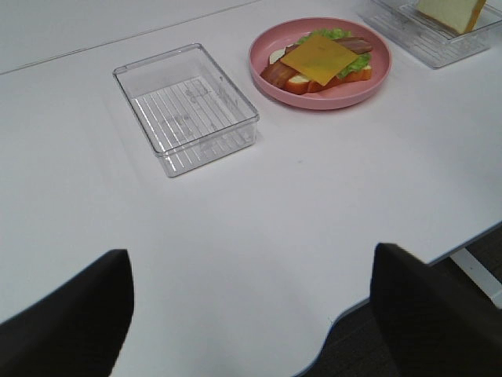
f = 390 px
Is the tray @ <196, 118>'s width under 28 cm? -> yes
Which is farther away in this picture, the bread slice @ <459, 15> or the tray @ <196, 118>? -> the bread slice
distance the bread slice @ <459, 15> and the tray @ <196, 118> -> roughly 45.5 cm
